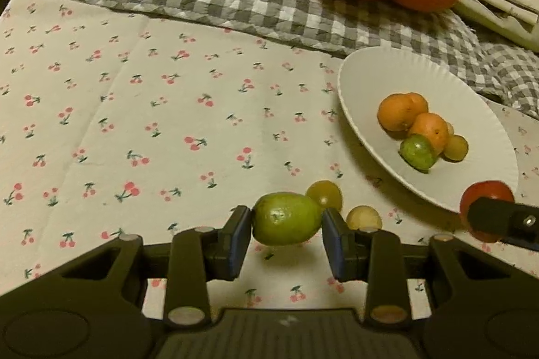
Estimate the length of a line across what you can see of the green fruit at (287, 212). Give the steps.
Actual span ≈ 2.4 cm
Edge pixels: (287, 192), (287, 244)
Apparent span = 244 − 192 = 52 px
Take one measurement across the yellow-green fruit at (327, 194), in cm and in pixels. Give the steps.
Actual span ≈ 2.6 cm
Edge pixels: (313, 183), (341, 206)
Apparent span = √((341 − 313)² + (206 − 183)²) = 36 px
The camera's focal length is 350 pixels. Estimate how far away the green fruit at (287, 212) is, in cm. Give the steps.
Depth = focal length × actual span ÷ apparent span = 350 × 2.4 ÷ 52 = 16.2 cm
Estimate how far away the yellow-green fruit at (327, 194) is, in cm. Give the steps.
Depth = focal length × actual span ÷ apparent span = 350 × 2.6 ÷ 36 = 25.3 cm
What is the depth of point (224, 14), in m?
0.351
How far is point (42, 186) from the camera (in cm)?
19.5
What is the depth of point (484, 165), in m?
0.315
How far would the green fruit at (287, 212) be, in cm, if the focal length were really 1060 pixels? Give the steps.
Depth = focal length × actual span ÷ apparent span = 1060 × 2.4 ÷ 52 = 48.9 cm
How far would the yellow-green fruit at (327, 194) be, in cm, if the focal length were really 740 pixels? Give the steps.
Depth = focal length × actual span ÷ apparent span = 740 × 2.6 ÷ 36 = 53.4 cm
